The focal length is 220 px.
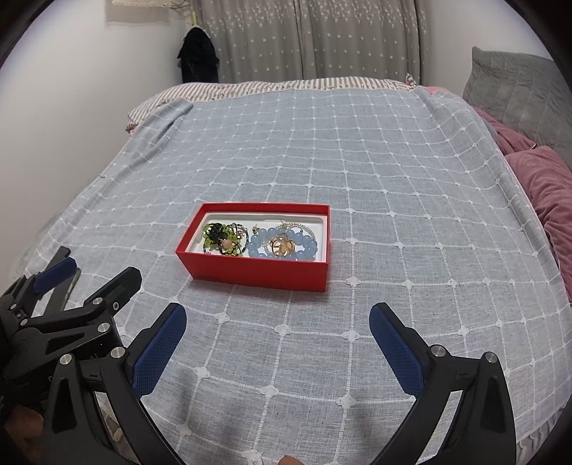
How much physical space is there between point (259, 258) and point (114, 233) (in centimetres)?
38.1

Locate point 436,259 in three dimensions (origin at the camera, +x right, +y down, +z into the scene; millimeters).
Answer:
(220, 26, 252)

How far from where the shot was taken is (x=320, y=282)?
0.771 feet

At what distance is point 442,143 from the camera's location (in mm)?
477

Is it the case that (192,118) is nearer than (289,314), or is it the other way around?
(289,314)

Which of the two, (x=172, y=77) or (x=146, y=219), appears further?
(x=172, y=77)

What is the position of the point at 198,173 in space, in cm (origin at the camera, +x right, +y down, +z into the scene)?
(-20.6, -17.3, 51.5)

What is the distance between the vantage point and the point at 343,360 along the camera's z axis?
18.6 centimetres

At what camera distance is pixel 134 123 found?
790mm

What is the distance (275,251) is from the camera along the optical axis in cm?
25.3

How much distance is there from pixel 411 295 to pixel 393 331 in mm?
184

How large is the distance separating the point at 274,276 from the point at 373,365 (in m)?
0.142

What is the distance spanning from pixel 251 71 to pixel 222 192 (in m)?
2.329

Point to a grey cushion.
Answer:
[518, 89]

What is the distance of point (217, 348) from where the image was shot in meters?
0.208

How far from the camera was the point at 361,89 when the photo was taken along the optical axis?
2.219 feet

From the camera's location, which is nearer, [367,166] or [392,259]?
[392,259]

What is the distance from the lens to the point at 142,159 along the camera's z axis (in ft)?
2.181
